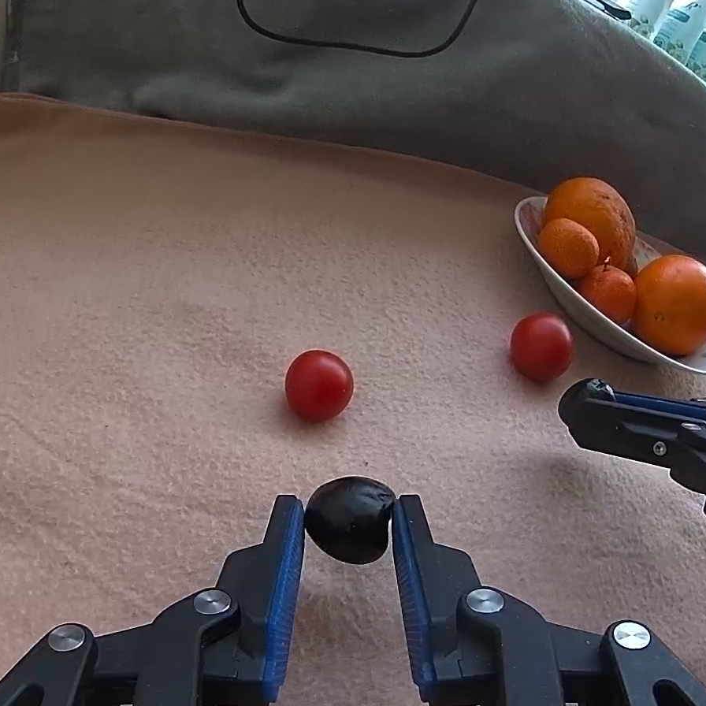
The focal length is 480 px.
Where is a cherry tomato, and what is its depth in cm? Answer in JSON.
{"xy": [320, 378], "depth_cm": 17.0}
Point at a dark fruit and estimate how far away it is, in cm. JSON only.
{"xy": [351, 510], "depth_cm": 11.8}
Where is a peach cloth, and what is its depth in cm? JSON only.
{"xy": [23, 418], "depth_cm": 13.9}
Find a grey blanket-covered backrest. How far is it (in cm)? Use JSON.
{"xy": [123, 16], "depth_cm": 23.9}
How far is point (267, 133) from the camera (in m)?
0.31
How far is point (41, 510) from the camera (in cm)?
12.1
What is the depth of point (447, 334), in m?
0.23
